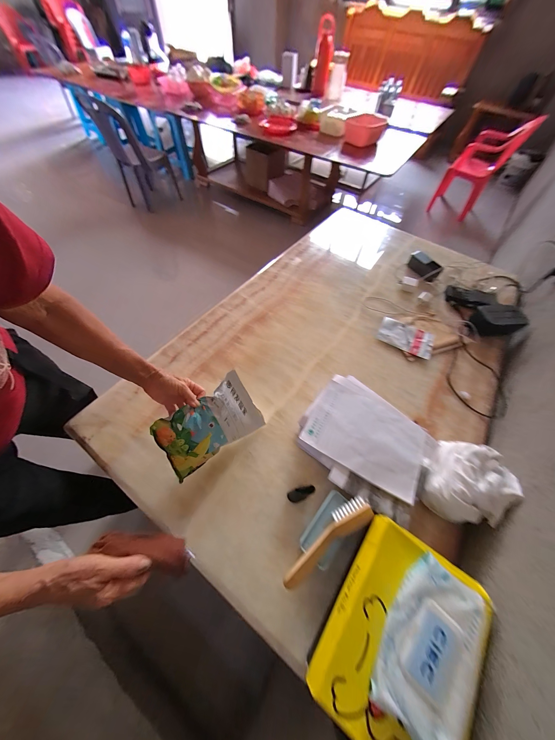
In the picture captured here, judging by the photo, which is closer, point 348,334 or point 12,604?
point 12,604

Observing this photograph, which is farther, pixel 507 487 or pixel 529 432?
pixel 529 432

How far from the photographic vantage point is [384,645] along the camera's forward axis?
0.33m

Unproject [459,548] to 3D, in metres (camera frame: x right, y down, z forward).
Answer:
(0.377, 0.369, 0.487)

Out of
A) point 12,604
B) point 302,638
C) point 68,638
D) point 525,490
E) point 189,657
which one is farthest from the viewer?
point 189,657

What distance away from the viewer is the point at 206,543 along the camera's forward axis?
46.9 cm

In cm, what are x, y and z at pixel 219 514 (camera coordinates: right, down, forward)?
(-12.3, 30.6, 49.8)

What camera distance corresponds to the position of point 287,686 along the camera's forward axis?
52.6 cm

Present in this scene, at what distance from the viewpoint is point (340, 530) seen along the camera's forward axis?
0.45 metres

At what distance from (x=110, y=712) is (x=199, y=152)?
3.17m

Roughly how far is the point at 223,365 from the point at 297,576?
504mm

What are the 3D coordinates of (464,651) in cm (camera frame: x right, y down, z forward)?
(26.0, 39.3, 32.9)

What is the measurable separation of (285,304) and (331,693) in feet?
2.78

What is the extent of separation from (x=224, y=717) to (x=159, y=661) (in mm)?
226

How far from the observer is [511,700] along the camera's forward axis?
0.30 m

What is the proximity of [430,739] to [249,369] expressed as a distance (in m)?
0.66

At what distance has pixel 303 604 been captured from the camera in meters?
0.42

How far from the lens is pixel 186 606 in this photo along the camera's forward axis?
2.689 ft

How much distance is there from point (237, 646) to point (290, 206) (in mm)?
2529

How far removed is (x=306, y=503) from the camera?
51.6 cm

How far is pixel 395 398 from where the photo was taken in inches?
26.12

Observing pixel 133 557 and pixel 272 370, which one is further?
pixel 272 370

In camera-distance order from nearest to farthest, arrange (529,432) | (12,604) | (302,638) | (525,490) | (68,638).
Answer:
(12,604), (302,638), (525,490), (529,432), (68,638)
